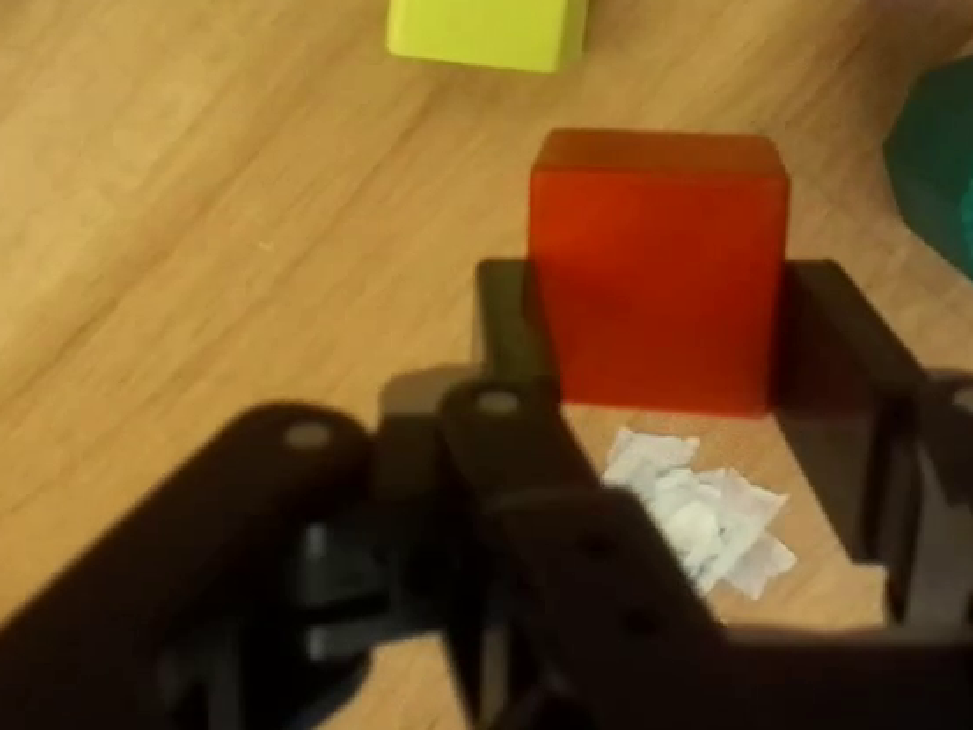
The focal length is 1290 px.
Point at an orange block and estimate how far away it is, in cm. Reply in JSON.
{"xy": [657, 206], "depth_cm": 16.8}
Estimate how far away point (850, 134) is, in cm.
23.3
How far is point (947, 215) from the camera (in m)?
0.20
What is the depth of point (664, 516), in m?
0.25
